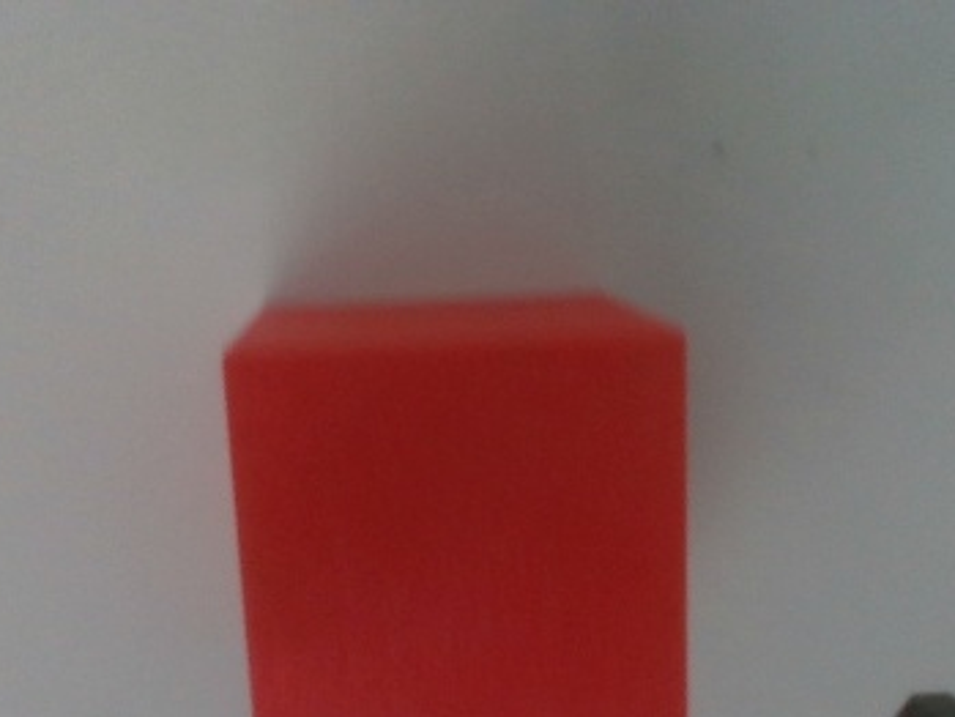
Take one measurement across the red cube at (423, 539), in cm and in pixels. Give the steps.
Actual size ≈ 4.9 cm
Endpoints: (240, 552), (685, 522)
Size in pixels = √((685 - 240)² + (552 - 522)²) = 446 px
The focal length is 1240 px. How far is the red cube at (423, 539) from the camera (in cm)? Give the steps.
Distance from the camera = focal length × actual size / size in pixels = 1240 × 4.9 / 446 = 13.6 cm
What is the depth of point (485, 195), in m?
0.175
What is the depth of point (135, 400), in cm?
17.7
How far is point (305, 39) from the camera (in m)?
0.169
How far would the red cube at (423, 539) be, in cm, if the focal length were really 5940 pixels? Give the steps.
Distance from the camera = focal length × actual size / size in pixels = 5940 × 4.9 / 446 = 65.3 cm
